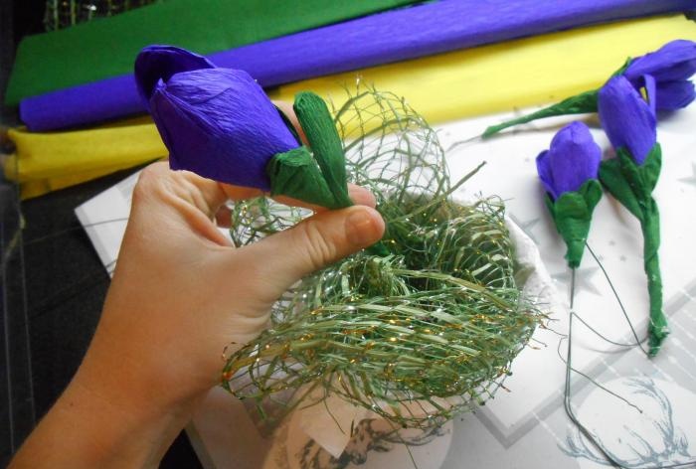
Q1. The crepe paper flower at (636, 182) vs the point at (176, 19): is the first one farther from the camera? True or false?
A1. False

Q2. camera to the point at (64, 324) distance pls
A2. 47.9 cm

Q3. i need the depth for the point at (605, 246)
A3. 45.2 cm

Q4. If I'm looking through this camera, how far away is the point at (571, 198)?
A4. 44.2 cm

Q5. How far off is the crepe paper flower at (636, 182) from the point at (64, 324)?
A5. 30.8 cm

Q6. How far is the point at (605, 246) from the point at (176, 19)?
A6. 29.1 cm

